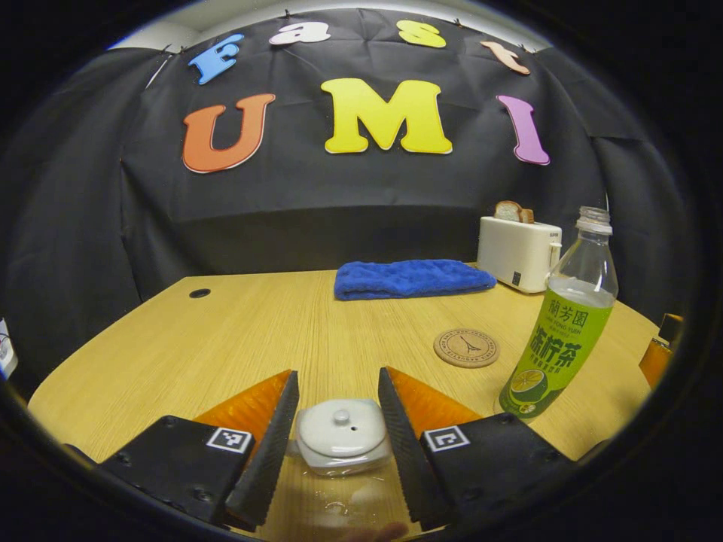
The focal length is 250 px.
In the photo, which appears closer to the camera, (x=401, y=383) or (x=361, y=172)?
(x=401, y=383)

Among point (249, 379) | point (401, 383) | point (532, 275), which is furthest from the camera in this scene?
point (532, 275)

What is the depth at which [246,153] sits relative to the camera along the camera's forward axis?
521mm

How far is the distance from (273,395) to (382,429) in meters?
0.06

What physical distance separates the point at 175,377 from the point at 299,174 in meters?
0.55

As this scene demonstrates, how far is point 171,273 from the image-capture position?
1.897 feet

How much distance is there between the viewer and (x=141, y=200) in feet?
1.61

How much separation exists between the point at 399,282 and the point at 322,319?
0.569ft

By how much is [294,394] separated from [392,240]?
1.716 ft

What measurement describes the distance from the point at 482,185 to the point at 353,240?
398mm

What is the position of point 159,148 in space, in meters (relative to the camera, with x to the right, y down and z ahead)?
(-0.618, -0.455, 0.457)

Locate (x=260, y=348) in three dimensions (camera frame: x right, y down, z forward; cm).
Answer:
(-13.2, 11.7, 28.4)

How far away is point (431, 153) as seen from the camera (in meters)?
0.54

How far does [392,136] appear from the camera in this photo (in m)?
0.53

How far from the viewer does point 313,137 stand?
52.8 centimetres

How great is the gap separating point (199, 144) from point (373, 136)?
0.50m

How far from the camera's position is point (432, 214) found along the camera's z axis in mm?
583

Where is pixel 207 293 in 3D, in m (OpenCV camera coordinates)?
(-0.345, 0.058, 0.460)

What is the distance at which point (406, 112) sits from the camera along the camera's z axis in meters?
0.51

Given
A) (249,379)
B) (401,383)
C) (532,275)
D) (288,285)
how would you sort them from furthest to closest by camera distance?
1. (288,285)
2. (532,275)
3. (249,379)
4. (401,383)

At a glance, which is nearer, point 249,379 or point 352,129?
point 249,379

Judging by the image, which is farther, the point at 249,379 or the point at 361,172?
the point at 361,172

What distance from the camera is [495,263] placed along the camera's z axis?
1.637ft
